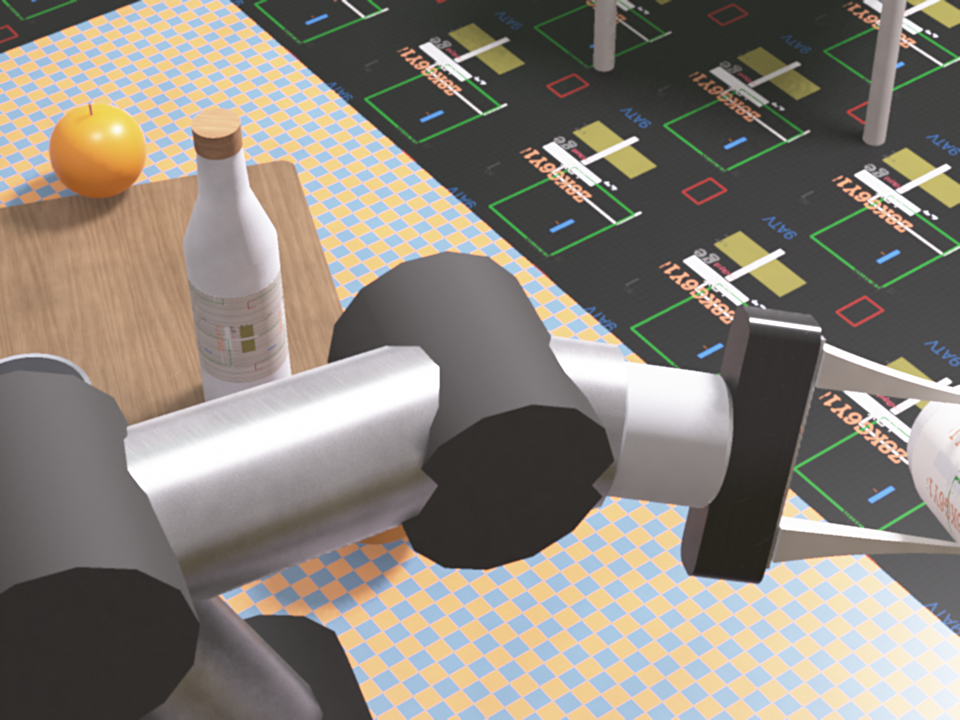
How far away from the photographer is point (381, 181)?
5.231ft

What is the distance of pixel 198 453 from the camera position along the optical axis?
2.887 ft

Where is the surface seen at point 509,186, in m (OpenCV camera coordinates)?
(0.037, -0.218, 2.606)

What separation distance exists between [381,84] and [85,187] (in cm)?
125.2

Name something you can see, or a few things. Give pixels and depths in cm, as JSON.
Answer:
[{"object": "bottle", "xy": [232, 267], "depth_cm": 130.7}]

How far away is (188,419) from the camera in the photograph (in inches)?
35.35

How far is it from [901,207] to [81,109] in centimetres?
130.3

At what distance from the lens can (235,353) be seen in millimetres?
1356

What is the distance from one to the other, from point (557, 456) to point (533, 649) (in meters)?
0.31

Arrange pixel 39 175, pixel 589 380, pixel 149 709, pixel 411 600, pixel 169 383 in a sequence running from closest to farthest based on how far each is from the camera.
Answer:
pixel 149 709
pixel 589 380
pixel 411 600
pixel 169 383
pixel 39 175

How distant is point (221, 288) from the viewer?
1.32 metres

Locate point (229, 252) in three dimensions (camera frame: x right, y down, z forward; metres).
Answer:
(-0.157, -0.068, 1.303)

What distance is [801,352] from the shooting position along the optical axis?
3.325ft

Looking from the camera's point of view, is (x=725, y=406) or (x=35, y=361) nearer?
(x=725, y=406)

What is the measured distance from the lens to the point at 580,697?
1232 mm

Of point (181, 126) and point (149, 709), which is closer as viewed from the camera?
point (149, 709)

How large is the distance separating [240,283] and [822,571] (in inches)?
16.13

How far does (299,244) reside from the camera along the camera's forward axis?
1.54 meters
